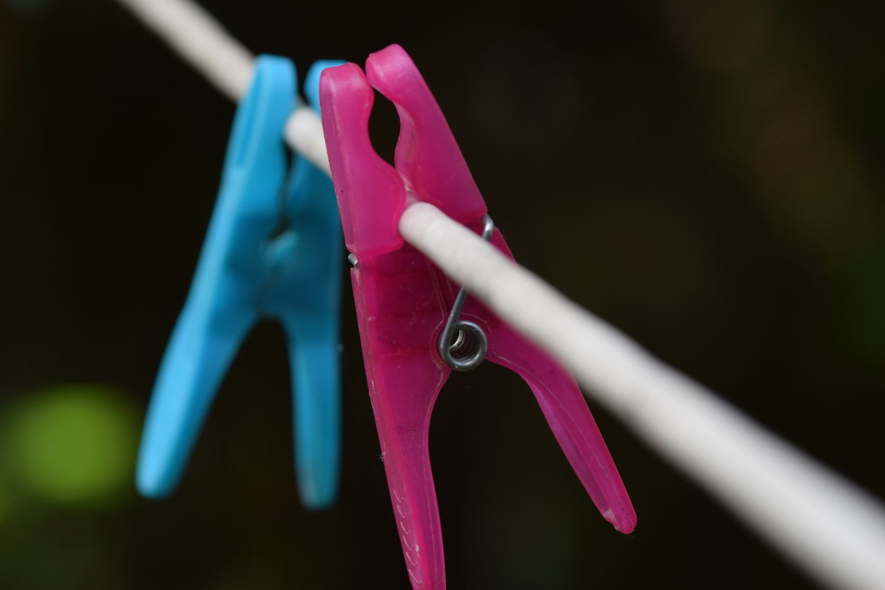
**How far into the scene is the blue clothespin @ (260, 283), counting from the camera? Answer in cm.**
The image puts the blue clothespin @ (260, 283) at a depth of 21.2 centimeters.

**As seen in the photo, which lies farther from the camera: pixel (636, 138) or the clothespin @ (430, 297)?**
Depth comparison of pixel (636, 138) and the clothespin @ (430, 297): the farther is pixel (636, 138).

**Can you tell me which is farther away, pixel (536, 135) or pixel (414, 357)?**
In terms of distance to the camera, between pixel (536, 135) and pixel (414, 357) the larger belongs to pixel (536, 135).

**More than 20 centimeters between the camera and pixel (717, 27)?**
yes

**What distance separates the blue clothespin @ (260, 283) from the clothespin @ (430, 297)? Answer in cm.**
A string stretched from the blue clothespin @ (260, 283) to the clothespin @ (430, 297) would measure 5.5 centimeters.

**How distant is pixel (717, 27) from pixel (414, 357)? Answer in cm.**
The 3D distance between pixel (414, 357) and pixel (717, 27) comes to 16.9 centimeters.

